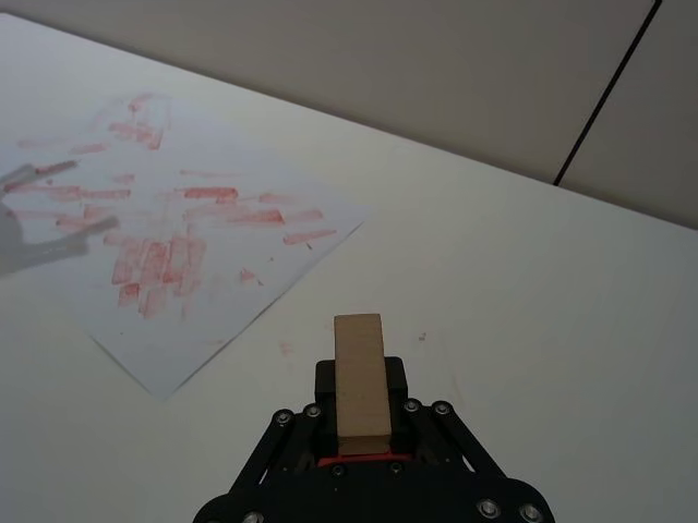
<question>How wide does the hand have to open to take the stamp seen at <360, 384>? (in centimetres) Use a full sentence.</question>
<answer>A gripper closing on the stamp seen at <360, 384> needs an opening of about 1.7 cm.</answer>
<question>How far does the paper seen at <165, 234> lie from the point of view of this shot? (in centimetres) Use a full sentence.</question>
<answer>The range from the camera to the paper seen at <165, 234> is 32.5 cm.</answer>
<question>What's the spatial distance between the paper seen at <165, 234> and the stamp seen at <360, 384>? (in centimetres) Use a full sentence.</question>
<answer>Taking depth into account, the paper seen at <165, 234> and the stamp seen at <360, 384> are 23.5 cm apart.</answer>
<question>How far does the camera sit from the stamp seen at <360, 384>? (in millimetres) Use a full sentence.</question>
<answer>The estimated depth of the stamp seen at <360, 384> from the camera is 149 mm.</answer>
